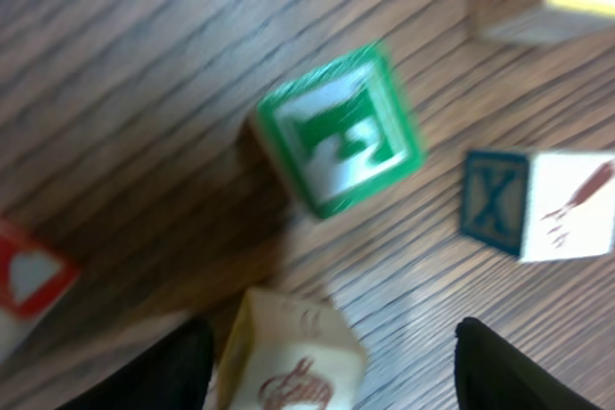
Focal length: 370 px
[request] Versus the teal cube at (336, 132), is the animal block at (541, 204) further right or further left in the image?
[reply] right
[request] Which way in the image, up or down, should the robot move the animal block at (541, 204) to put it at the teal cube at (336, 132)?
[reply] up
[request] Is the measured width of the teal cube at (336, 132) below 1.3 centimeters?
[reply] no
